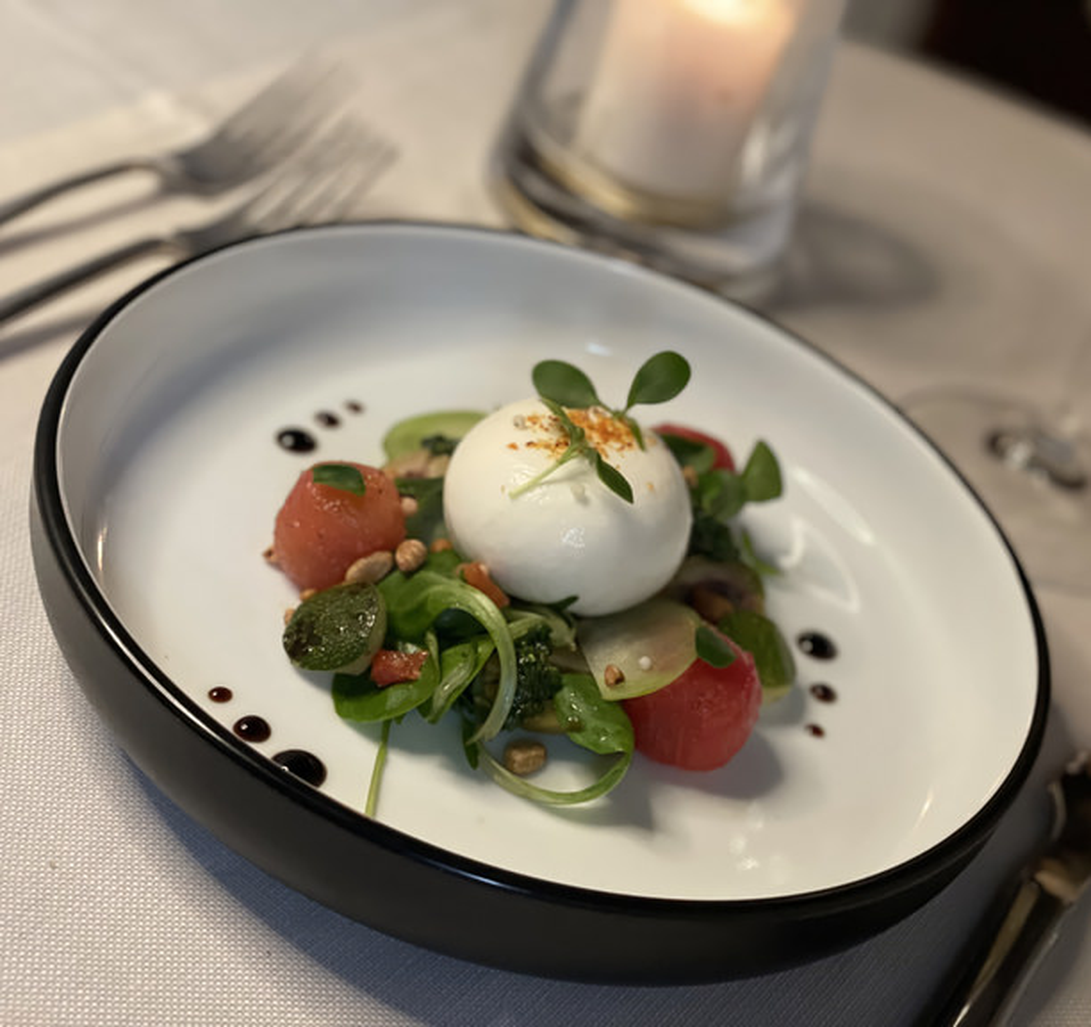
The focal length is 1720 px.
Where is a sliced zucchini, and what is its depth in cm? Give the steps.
Position in the image: (639, 648)
Opposite edges: (589, 665), (699, 623)
Size in pixels = √((699 − 589)² + (665 − 623)²) = 118 px
Physical size ≈ 2.4 cm
Distance = focal length × physical size ÷ size in pixels = 1720 × 2.4 ÷ 118 = 35.0 cm
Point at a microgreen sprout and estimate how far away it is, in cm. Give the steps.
Position in the image: (585, 394)
Opposite edges: (510, 494), (685, 359)
Size in pixels = √((685 − 510)² + (494 − 359)²) = 221 px
Physical size ≈ 4.6 cm
Distance = focal length × physical size ÷ size in pixels = 1720 × 4.6 ÷ 221 = 35.8 cm
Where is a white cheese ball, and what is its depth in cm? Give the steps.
Position in the image: (567, 510)
Opposite edges: (448, 469), (685, 551)
Size in pixels = √((685 − 448)² + (551 − 469)²) = 251 px
Physical size ≈ 5.2 cm
Distance = focal length × physical size ÷ size in pixels = 1720 × 5.2 ÷ 251 = 35.6 cm
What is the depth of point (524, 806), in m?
0.322
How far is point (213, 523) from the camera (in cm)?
35.9
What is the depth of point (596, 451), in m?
0.350
